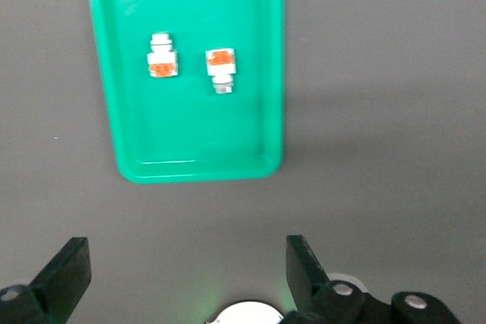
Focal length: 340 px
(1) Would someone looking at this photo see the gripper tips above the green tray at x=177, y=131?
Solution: No.
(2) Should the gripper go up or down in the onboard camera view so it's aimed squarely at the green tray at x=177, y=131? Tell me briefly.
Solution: Up, as the camera sees it.
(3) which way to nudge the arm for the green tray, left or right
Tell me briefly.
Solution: Should be left.
